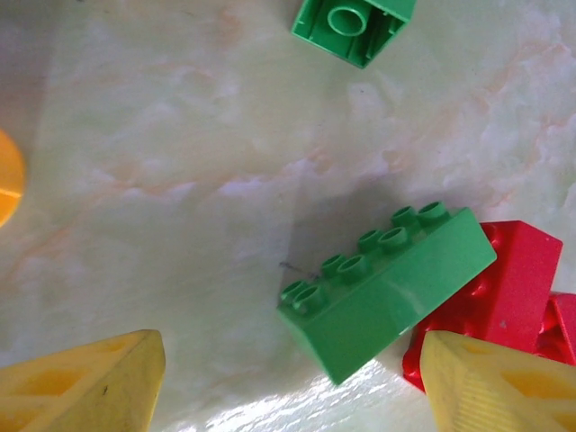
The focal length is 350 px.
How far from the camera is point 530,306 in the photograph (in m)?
0.110

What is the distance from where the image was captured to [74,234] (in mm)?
108

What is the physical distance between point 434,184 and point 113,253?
4.72 inches

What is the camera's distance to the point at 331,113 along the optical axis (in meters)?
0.132

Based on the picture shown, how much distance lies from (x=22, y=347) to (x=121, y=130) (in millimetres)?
71

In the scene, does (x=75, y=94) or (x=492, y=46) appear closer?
(x=75, y=94)

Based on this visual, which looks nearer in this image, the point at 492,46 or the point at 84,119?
the point at 84,119

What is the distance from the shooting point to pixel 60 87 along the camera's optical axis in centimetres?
11.0

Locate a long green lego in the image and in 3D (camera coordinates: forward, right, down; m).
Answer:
(387, 288), at (0.099, 0.028, 0.020)

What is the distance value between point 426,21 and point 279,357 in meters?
0.145

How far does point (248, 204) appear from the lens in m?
0.122

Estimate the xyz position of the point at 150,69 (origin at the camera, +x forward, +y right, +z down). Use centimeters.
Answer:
(11.7, -4.6, -4.9)

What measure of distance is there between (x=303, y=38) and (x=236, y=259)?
3.32 inches

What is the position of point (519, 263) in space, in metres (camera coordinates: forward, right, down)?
(0.111, 0.073, 0.015)

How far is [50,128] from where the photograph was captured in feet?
0.355

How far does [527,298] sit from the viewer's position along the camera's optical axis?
0.110 m

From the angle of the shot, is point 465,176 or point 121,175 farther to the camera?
point 465,176

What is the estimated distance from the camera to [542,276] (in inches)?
4.41
